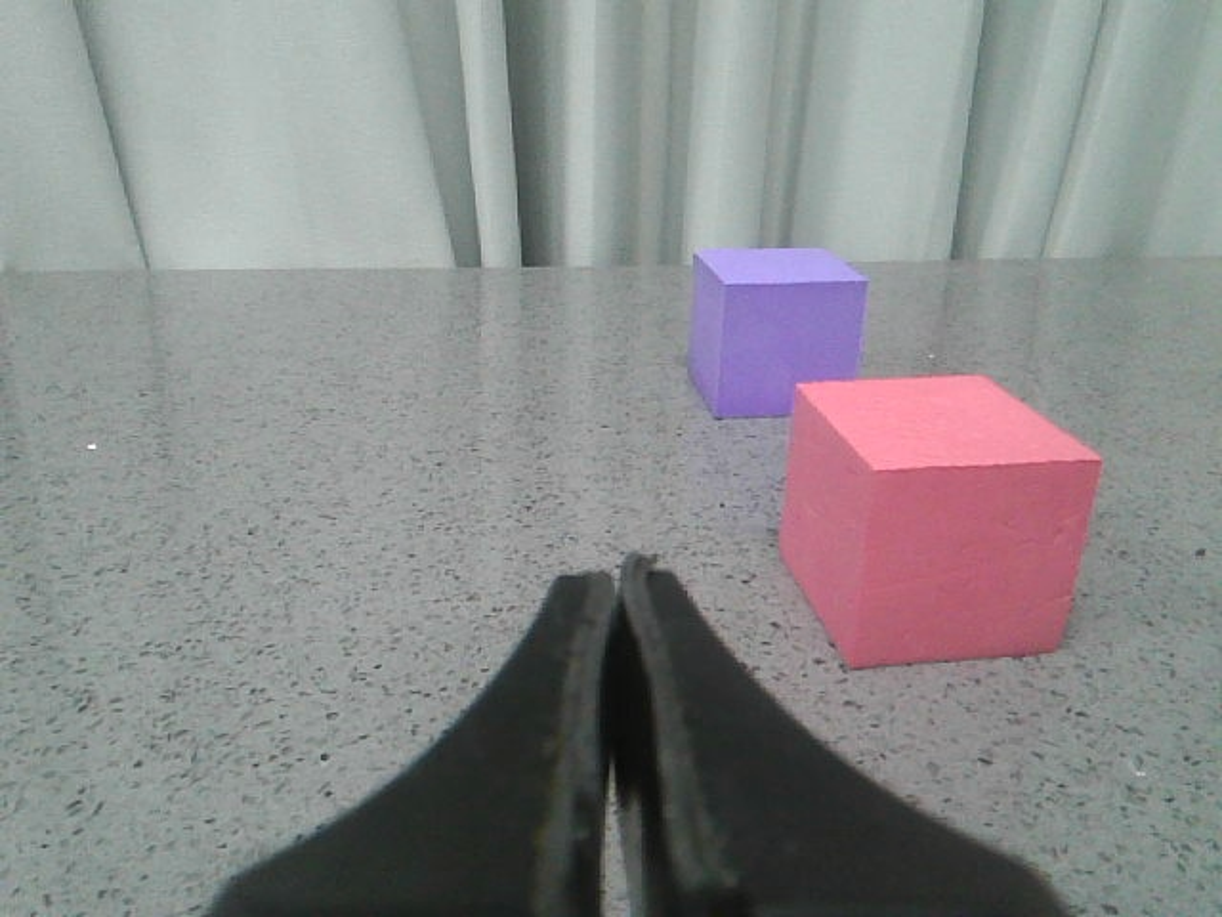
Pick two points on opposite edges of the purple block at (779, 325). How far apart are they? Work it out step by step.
Physical size: about 7.7 cm
Opposite edges: (779, 249), (779, 415)
Apparent size = 415 - 249 = 166 px
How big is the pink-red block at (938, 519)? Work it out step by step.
Physical size: about 8.6 cm
Opposite edges: (781, 526), (1088, 514)
Apparent size = sqrt((1088 - 781)^2 + (526 - 514)^2) = 307 px
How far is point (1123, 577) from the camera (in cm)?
28.9
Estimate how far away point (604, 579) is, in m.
0.115
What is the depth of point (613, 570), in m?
0.289
